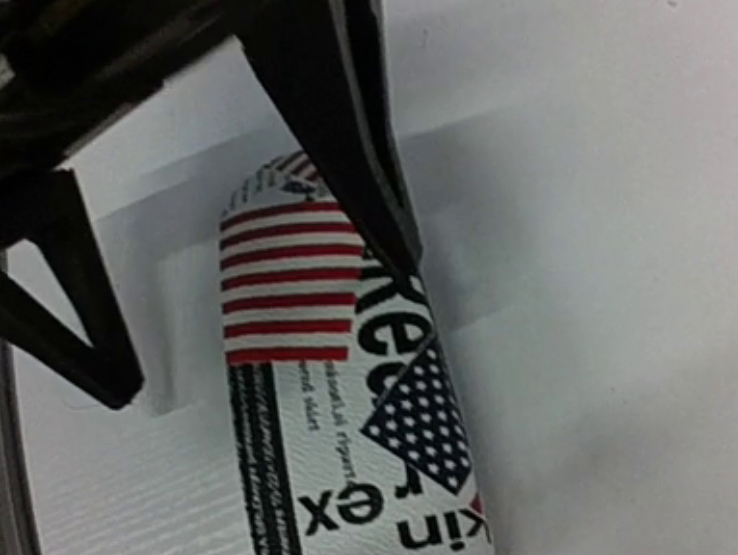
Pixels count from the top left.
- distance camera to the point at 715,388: 19 cm.
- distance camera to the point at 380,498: 15 cm.
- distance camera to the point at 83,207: 20 cm.
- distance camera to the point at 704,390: 19 cm.
